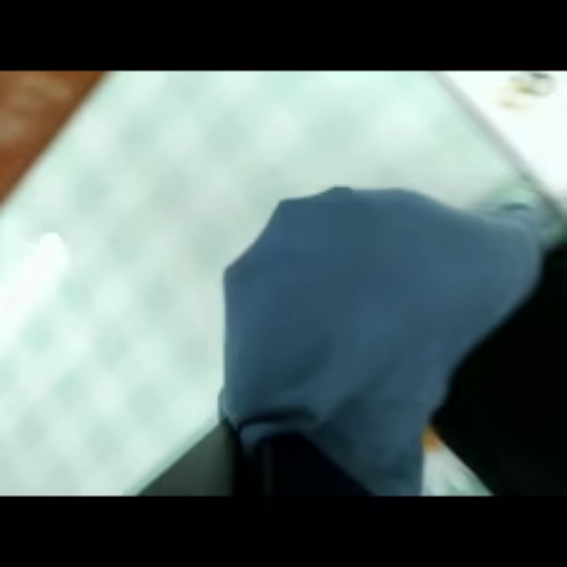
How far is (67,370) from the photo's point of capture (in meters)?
0.68

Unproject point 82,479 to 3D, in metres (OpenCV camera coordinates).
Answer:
(-0.191, 0.192, 0.676)

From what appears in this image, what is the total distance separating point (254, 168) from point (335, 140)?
85 millimetres

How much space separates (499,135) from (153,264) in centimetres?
35.7

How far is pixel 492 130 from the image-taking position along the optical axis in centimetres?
47.1

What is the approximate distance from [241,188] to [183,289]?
4.82 inches

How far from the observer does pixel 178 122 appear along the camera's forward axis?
1.996 feet

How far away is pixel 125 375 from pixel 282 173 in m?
0.28

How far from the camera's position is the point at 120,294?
0.65 metres

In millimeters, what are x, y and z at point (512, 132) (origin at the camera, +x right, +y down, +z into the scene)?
(211, -145, 462)

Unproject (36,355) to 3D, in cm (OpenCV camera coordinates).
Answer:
(-25.3, 4.9, 70.2)

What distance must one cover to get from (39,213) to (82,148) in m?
0.10

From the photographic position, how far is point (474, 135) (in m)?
0.48

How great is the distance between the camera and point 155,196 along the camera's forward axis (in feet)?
2.05

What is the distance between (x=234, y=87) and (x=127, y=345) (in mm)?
296

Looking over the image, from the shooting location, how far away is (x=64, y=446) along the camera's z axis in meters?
0.69

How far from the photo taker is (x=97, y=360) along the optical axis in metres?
0.67

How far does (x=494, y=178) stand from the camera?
47.3 cm

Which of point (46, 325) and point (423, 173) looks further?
point (46, 325)
